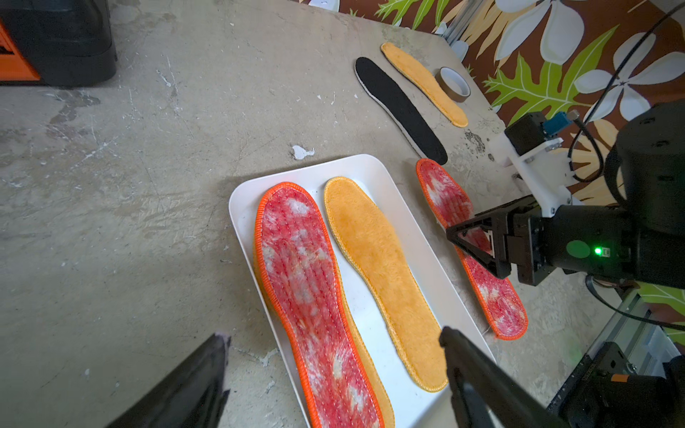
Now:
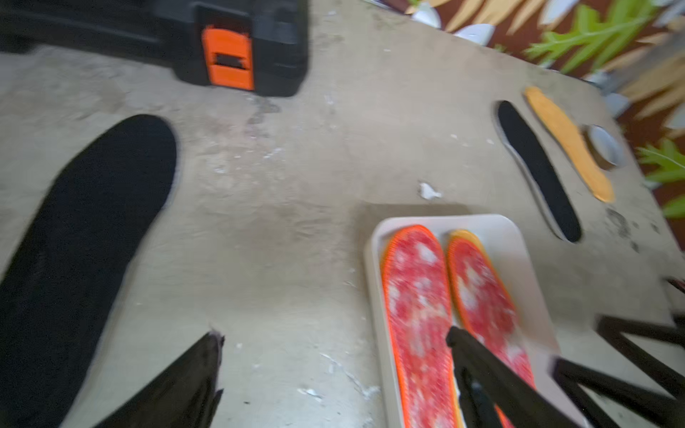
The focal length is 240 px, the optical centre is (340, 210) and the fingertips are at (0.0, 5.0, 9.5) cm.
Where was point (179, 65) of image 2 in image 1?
out of view
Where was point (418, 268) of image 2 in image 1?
[292, 222]
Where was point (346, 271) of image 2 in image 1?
[220, 251]
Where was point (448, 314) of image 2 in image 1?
[329, 254]
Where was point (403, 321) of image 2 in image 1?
[284, 276]
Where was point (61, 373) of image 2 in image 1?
out of view
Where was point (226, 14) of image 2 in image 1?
out of view
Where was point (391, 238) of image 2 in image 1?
[259, 202]
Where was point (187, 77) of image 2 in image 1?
out of view
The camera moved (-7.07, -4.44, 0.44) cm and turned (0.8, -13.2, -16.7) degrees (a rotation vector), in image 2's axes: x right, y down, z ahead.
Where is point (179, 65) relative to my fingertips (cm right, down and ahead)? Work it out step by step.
Same point in image 1: out of view, so can't triangulate
Estimated depth ≈ 21.7 cm
Right of the camera ≈ -14.5 cm
Down from the camera ≈ -12.2 cm
Offset = (right, down, depth) − fingertips = (-14.5, -12.2, 21.7) − (0.0, 5.0, 9.5) = (-14.5, -17.2, 12.2) cm
Between the fingers? no
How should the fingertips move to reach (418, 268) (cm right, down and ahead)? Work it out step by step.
Same point in image 1: (292, 222)
Lens distortion: small
Without the rotation = (292, 222) rotated by (-0.8, 13.2, 16.7) degrees = (345, 219)
Shift in x = 345 − 418 = -73 px
Pixels from centre = 345 − 340 = 5 px
Depth = (focal length × move right − pixels from centre × move ahead) ÷ shift = (240 × (-7.07) − 5 × 0.44) ÷ (-73) = (-1696.8 − 2.2) ÷ (-73) = -1699 ÷ (-73) = 23.3 cm
Right of the camera ≈ 7.6 cm
Down from the camera ≈ 5.3 cm
Offset = (right, down, depth) − fingertips = (7.6, 5.3, 23.3) − (0.0, 5.0, 9.5) = (7.6, 0.3, 13.8) cm
Between the fingers? no
